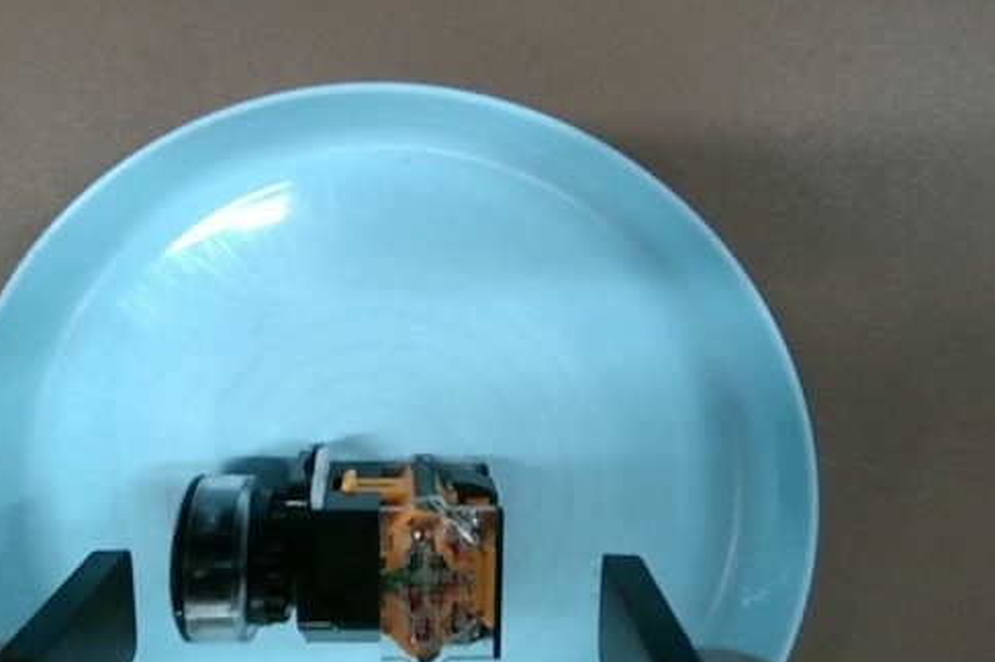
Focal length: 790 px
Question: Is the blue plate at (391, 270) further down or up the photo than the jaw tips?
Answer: up

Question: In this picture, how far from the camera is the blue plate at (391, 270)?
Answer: 0.17m

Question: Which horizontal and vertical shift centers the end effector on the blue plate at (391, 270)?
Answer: 0.00m right, 0.07m up

